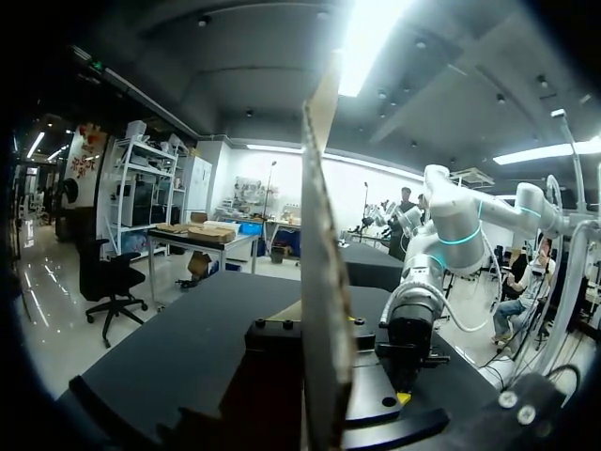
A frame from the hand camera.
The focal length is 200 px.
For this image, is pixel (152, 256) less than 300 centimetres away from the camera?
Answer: yep
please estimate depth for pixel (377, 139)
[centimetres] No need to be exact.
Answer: 398 centimetres
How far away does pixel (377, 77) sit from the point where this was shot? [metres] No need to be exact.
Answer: 2.16 metres
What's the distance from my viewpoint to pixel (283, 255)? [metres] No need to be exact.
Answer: 3.87 metres
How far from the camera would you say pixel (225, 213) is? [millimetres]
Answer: 4262 millimetres
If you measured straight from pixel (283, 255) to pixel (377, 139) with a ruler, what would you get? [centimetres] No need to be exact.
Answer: 332 centimetres
